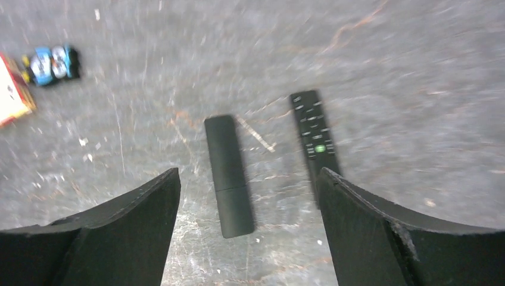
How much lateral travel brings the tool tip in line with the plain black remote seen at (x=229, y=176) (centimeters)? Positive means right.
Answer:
-2.5
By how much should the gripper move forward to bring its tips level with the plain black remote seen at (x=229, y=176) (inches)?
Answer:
3.4
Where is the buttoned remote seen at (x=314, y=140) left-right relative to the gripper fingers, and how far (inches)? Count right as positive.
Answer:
3.2
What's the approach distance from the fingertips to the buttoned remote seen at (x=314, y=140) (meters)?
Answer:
0.124
